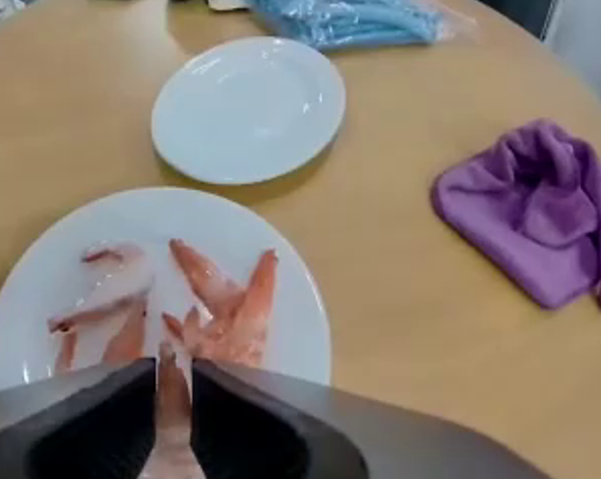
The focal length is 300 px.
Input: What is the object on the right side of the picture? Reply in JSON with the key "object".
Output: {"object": "purple cloth"}
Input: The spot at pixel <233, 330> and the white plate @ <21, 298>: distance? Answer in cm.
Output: about 10.3 centimetres
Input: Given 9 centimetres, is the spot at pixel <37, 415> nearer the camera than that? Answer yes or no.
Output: yes
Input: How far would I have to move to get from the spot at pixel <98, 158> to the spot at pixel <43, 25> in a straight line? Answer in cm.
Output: about 33.4 centimetres
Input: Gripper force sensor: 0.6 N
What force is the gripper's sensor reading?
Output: 0.6 N
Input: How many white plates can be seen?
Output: There are two white plates.
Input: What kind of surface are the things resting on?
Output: They are on a light brown, wood-coloured table.
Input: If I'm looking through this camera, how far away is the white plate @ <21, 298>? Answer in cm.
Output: about 10.2 centimetres
